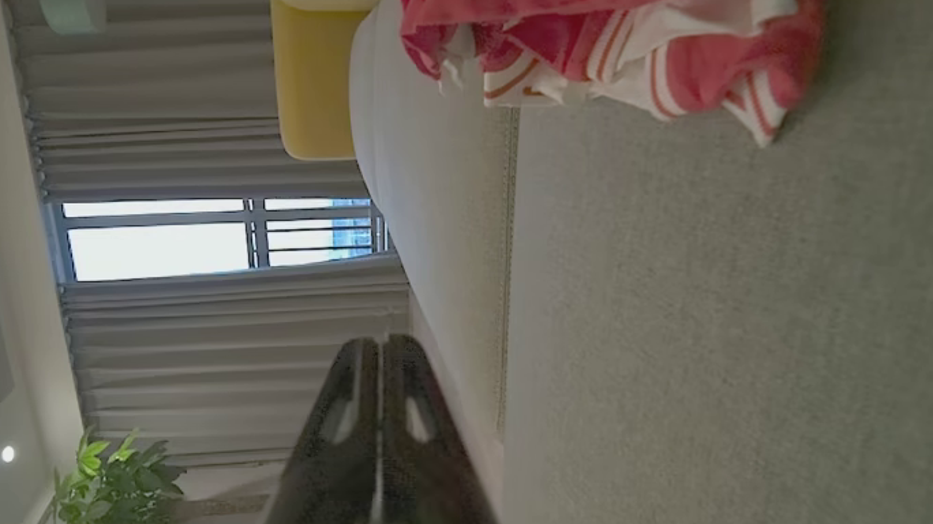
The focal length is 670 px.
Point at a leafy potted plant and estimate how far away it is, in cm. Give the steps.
Location: (115, 500)
Edges: (57, 521), (174, 514)
Span in pixels = √((174 - 57)² + (521 - 514)²) = 117 px
Physical span ≈ 57.8 cm
Depth = focal length × physical span / span in pixels = 670 × 57.8 / 117 = 331.0 cm
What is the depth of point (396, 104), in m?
1.07
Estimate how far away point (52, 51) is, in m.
3.44
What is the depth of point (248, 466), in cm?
428.8
